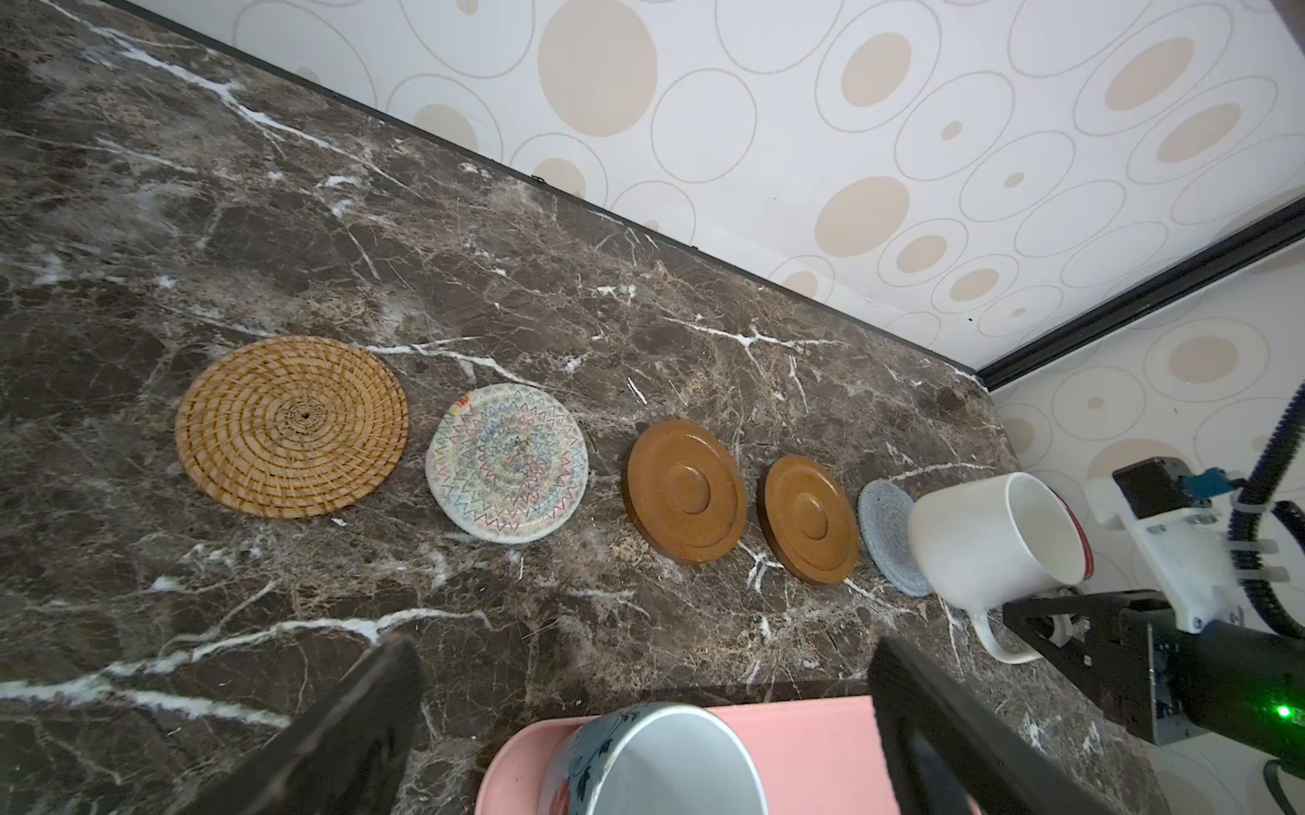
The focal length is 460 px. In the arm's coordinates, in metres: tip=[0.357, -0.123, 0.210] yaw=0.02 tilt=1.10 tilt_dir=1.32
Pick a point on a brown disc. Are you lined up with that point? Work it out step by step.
Brown disc: at (292, 417)
Where the gripper would land, going straight down: (467, 704)
Offset right in the image ≈ -0.122 m
Offset up in the image ≈ 0.129 m
Image right, in the arm's axes = (cos(yaw), sin(yaw)) = (cos(0.02), sin(0.02)) = (1.000, 0.020)
Image up, in the arm's axes = (-sin(yaw), cos(yaw)) = (-0.020, 1.000)
Move = offset right · image right + offset up · image up = -0.122 · (1.000, 0.020) + 0.129 · (-0.020, 1.000) = (-0.125, 0.127) m
New position = tip + move = (0.357, -0.123) + (-0.125, 0.127) = (0.232, 0.004) m
Distance to move = √((-0.125)² + 0.127²) = 0.178 m
Lined up (within 0.02 m)? 0.178 ≥ 0.02, so no
